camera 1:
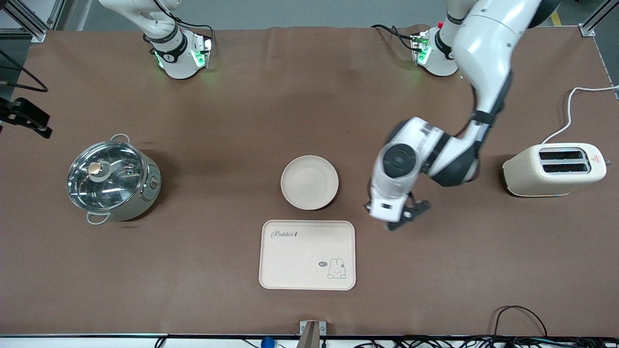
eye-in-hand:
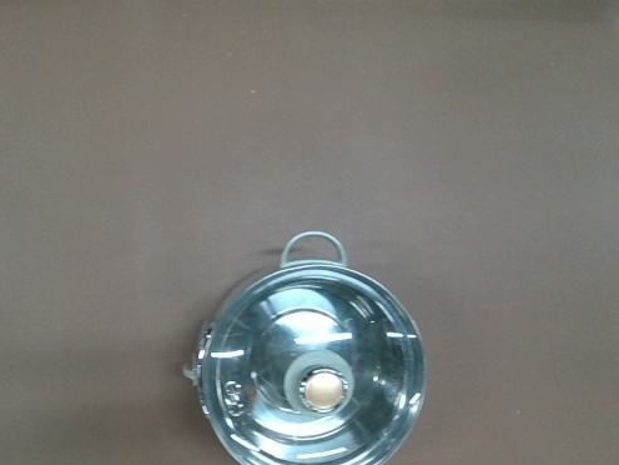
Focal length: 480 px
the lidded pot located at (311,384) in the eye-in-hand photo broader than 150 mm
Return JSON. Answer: {"result": true}
